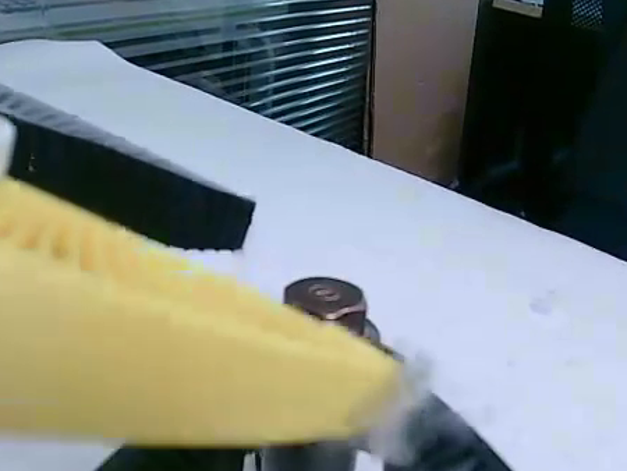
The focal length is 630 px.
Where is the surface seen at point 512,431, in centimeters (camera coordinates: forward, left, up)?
(27.9, -8.9, -8.7)

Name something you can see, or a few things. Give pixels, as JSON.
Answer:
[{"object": "black sleeve", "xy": [311, 453]}, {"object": "bolt", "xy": [326, 303]}]

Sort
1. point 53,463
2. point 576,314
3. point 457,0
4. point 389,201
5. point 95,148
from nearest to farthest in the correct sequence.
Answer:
point 95,148 < point 53,463 < point 576,314 < point 389,201 < point 457,0

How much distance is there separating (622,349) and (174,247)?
276 millimetres

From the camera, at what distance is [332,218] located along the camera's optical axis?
421 millimetres

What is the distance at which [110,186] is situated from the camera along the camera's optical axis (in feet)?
0.430

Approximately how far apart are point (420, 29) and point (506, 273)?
70.4 centimetres

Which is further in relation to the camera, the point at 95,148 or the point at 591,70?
the point at 591,70

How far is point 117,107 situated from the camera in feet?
1.799

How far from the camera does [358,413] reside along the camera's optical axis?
0.087 m

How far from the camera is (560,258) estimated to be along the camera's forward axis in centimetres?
40.1

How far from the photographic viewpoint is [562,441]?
0.903 feet

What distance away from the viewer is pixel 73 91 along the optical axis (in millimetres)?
574

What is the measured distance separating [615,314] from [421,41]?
0.739m

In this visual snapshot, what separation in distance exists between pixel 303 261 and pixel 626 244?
219 millimetres

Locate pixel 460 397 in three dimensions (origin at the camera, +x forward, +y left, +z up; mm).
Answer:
(293, -69, -76)

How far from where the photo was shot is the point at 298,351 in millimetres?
81
